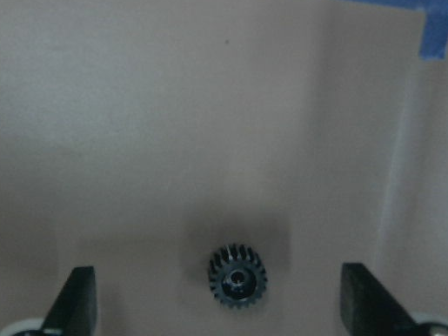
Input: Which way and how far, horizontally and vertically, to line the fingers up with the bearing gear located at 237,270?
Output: right by 0.8 centimetres; up by 0.5 centimetres
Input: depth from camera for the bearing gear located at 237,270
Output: around 15.2 centimetres
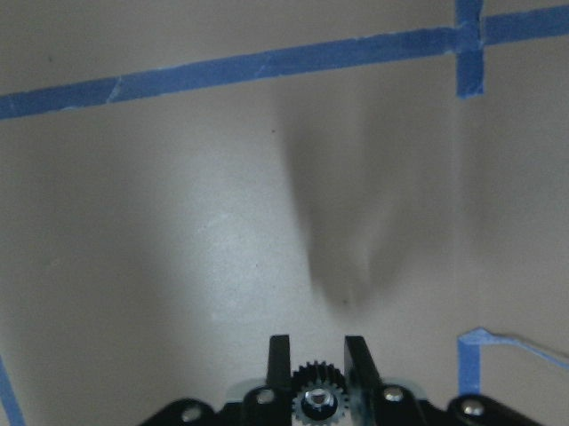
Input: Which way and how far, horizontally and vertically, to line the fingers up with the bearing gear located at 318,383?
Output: right by 0.0 centimetres; down by 0.5 centimetres
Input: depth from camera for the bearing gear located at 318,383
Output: around 15.4 centimetres
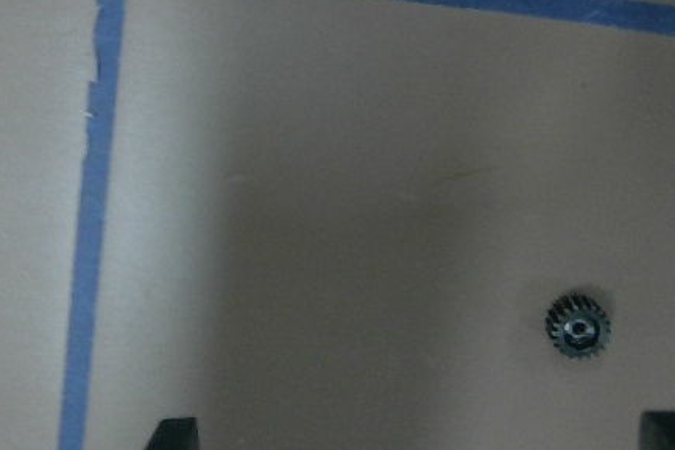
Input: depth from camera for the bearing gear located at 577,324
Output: around 26.5 centimetres
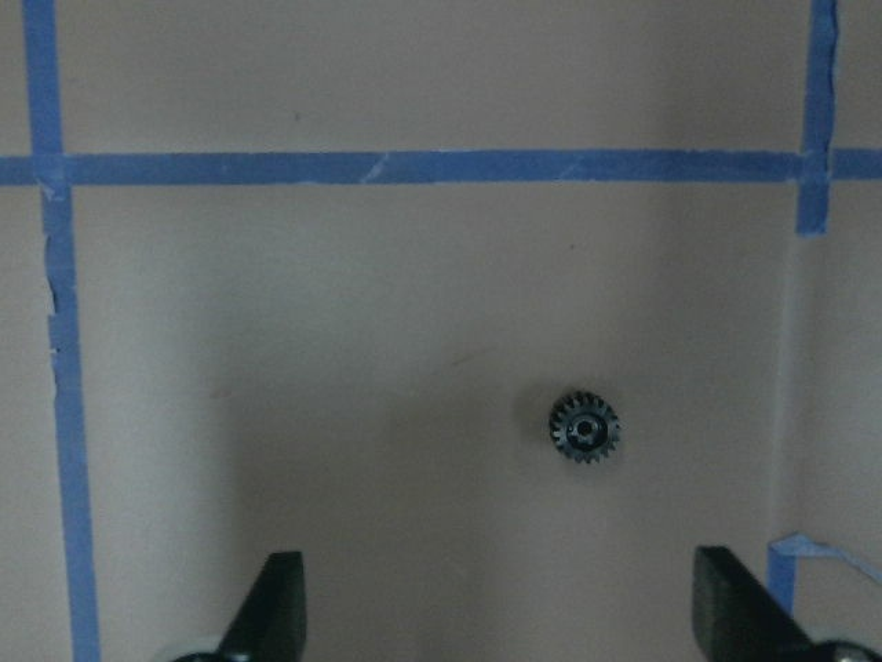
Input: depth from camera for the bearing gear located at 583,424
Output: around 20.9 centimetres
